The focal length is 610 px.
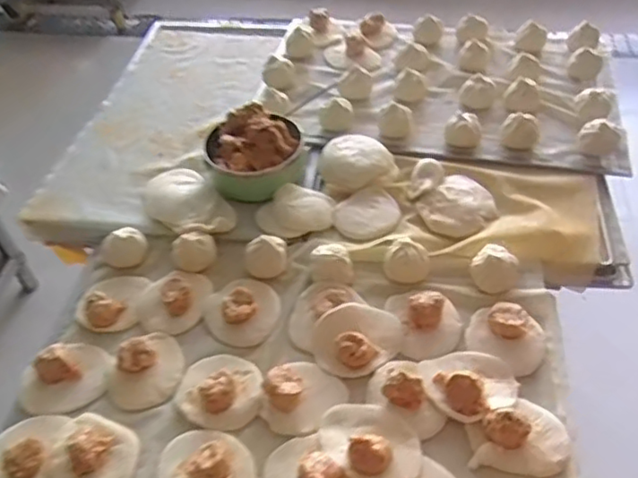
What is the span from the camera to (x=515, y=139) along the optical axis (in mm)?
922

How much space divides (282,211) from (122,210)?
0.237 m

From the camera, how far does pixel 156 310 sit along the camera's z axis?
30.11 inches

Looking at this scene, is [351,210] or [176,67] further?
[176,67]

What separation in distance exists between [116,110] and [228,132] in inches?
10.24

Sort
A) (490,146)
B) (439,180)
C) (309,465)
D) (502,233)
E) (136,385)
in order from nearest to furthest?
(309,465) < (136,385) < (502,233) < (439,180) < (490,146)

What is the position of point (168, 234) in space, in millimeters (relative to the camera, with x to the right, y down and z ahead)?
(-208, -6, 846)

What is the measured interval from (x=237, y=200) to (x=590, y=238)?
0.482 meters

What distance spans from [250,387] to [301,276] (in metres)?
0.164

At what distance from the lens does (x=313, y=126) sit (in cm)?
102.5

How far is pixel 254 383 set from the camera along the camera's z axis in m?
0.683

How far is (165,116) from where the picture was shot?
3.441ft

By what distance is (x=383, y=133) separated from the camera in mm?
963

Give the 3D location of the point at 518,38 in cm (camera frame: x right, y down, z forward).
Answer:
(36.7, -36.8, 113.1)

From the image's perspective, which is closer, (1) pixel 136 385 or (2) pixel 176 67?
(1) pixel 136 385

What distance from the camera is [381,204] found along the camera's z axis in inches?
33.93

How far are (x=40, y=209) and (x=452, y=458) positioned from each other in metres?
0.650

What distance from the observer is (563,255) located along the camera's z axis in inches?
30.65

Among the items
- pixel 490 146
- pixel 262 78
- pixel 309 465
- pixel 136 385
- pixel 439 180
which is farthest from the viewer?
pixel 262 78

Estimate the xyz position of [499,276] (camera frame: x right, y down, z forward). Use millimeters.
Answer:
(216, 45, 737)

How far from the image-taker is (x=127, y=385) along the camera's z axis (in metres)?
0.701

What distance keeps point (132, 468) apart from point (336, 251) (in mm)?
336

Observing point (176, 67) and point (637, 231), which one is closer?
point (176, 67)
